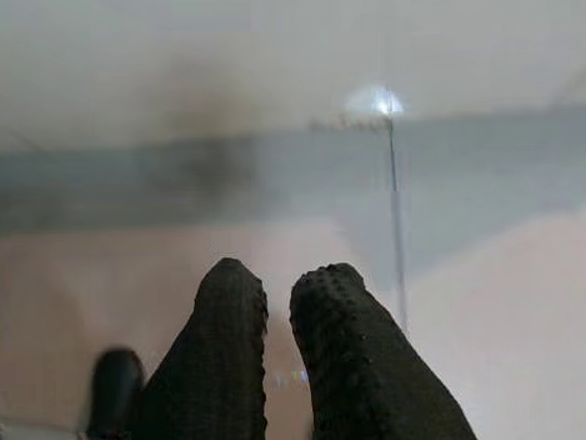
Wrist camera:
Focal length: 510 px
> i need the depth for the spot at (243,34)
~39.1 centimeters
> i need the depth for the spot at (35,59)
~39.8 centimeters
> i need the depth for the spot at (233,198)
~65.8 centimeters
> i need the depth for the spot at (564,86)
~58.4 centimeters
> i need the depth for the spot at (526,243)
~63.0 centimeters
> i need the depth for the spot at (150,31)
~37.3 centimeters
